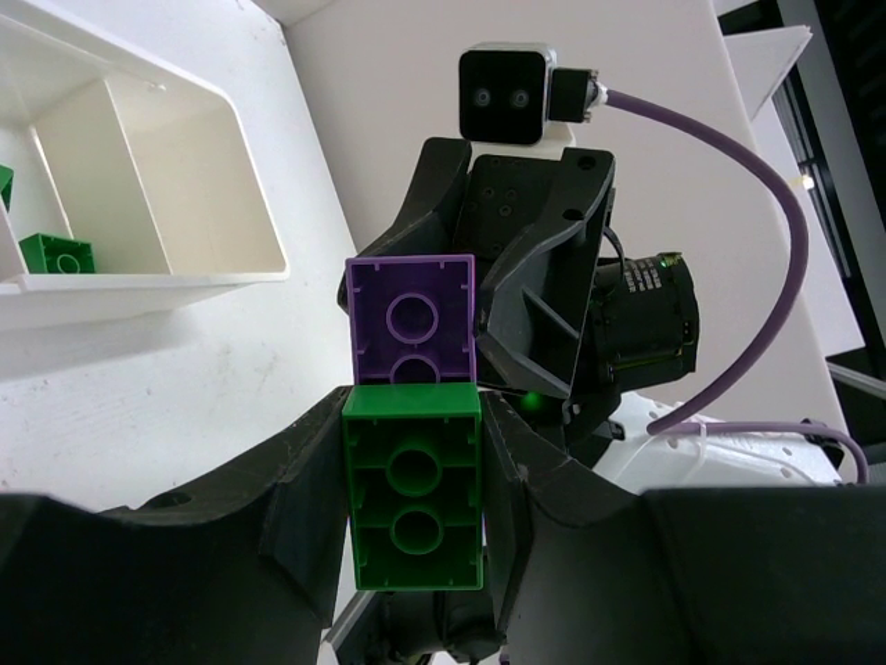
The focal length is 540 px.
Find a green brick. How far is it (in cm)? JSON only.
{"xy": [410, 432], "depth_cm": 12.8}
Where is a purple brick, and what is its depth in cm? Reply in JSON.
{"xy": [410, 304], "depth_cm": 14.4}
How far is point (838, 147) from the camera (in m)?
3.37
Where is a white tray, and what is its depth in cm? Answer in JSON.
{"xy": [125, 148], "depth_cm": 31.1}
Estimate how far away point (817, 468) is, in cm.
36.5
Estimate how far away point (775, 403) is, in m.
0.72
